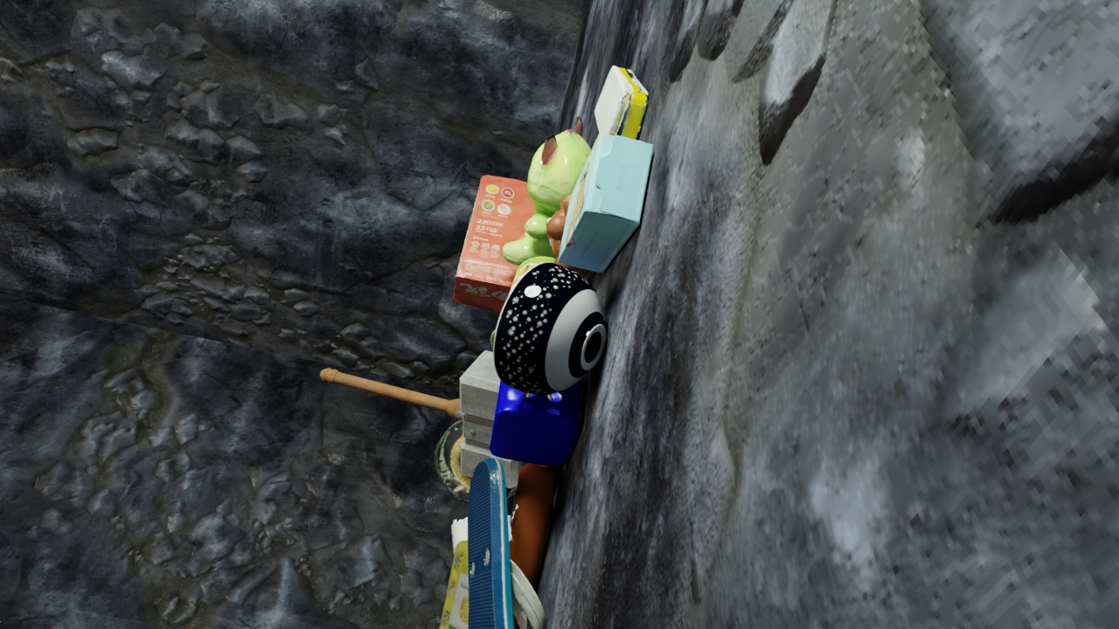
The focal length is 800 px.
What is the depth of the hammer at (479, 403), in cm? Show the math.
Opposite edges: (321, 379), (498, 379)
Real size across the view ≈ 24.3 cm
Size in the image = 498 - 321 = 177 px
Depth = focal length · real size / size in the image = 800 · 24.3 / 177 = 109.8 cm
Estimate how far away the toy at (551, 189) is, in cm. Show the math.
Opposite edges: (566, 129), (519, 265)
Real size across the view ≈ 20.0 cm
Size in the image = √((566 - 519)² + (265 - 129)²) = 144 px
Depth = focal length · real size / size in the image = 800 · 20.0 / 144 = 111.1 cm
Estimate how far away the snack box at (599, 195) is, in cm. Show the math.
Opposite edges: (621, 136), (592, 272)
Real size across the view ≈ 13.1 cm
Size in the image = √((621 - 592)² + (272 - 136)²) = 139 px
Depth = focal length · real size / size in the image = 800 · 13.1 / 139 = 75.4 cm
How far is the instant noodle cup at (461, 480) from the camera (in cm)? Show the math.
Opposite edges: (436, 443), (514, 500)
Real size across the view ≈ 14.4 cm
Size in the image = √((514 - 436)² + (500 - 443)²) = 97 px
Depth = focal length · real size / size in the image = 800 · 14.4 / 97 = 118.8 cm
